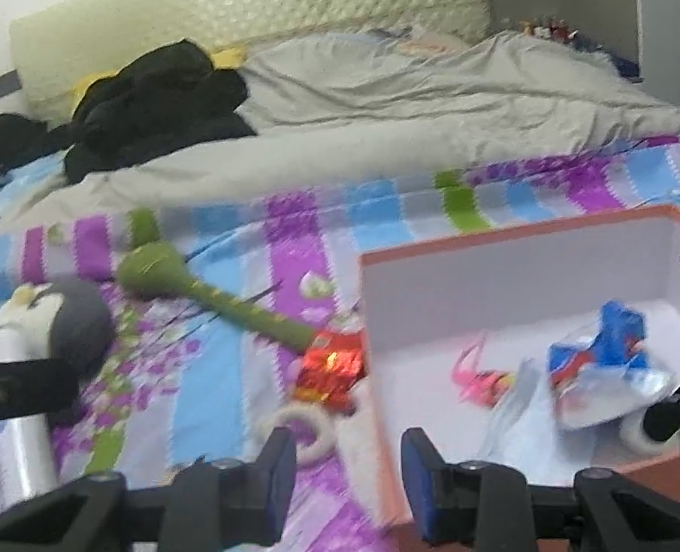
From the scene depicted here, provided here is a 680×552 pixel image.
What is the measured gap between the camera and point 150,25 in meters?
1.84

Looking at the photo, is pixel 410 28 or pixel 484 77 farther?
pixel 410 28

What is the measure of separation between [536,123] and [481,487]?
0.96m

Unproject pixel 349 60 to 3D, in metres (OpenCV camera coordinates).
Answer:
(0.022, -0.502, 1.234)

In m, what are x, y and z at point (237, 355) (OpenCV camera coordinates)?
(-0.114, 0.088, 0.611)

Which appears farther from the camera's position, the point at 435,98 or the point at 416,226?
the point at 435,98

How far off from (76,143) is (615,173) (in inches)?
44.57

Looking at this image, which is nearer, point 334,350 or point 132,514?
point 132,514

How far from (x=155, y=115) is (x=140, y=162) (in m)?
0.12

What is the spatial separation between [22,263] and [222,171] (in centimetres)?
37.0

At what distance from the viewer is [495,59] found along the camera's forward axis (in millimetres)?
1257

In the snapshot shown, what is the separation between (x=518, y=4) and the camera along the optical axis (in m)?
2.00

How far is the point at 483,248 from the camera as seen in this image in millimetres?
523

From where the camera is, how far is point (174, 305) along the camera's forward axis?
0.72 m

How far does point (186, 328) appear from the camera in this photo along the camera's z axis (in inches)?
26.51

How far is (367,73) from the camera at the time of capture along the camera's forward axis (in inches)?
47.49

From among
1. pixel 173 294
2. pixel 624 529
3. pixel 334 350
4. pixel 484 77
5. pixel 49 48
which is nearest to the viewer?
pixel 624 529

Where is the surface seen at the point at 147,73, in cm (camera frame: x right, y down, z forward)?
(-43.3, -46.2, 115.8)

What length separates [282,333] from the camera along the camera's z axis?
60.3 cm

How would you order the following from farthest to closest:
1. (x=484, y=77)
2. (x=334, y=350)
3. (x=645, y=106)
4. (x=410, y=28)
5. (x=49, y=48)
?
(x=49, y=48), (x=410, y=28), (x=484, y=77), (x=645, y=106), (x=334, y=350)

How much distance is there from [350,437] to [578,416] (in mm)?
194

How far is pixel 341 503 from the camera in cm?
41.4

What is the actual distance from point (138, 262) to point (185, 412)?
1.008 feet
